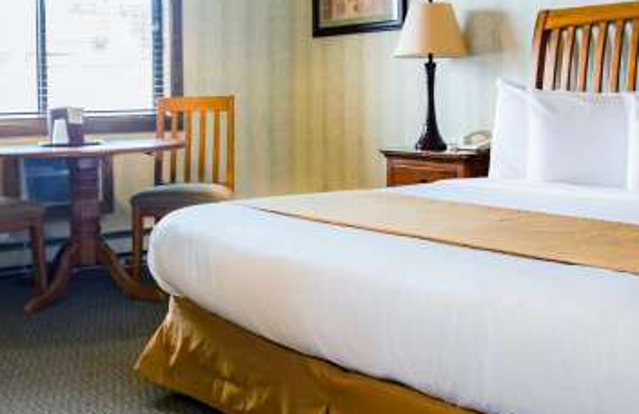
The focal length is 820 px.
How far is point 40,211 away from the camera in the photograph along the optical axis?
398 centimetres

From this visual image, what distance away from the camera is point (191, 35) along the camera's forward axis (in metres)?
5.20

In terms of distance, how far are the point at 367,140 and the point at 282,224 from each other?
276cm

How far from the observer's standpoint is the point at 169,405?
278 cm

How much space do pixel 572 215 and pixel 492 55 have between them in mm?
1908

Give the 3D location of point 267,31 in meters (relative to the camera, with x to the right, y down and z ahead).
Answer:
(-0.35, -1.21, 5.53)

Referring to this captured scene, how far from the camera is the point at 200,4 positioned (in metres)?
5.21

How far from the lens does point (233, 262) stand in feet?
7.66

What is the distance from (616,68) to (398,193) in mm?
1242

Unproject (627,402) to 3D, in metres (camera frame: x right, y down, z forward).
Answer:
(0.52, 0.32, 1.41)

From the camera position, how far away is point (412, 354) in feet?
5.91

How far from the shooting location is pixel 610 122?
3.18 meters

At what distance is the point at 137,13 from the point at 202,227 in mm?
2926

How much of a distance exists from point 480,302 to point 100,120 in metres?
3.74

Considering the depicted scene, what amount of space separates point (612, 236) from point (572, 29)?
1.92 m

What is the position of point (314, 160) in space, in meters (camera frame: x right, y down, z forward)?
(-0.03, -0.32, 5.55)

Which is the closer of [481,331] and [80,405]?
[481,331]

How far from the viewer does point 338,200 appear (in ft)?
9.18

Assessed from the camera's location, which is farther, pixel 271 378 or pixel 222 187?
pixel 222 187

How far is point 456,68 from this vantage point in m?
4.45

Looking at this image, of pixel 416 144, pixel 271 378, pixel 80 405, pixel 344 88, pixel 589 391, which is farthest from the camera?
pixel 344 88

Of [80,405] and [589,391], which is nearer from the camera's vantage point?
[589,391]

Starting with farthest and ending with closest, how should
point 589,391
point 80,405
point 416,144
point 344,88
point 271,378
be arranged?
point 344,88, point 416,144, point 80,405, point 271,378, point 589,391
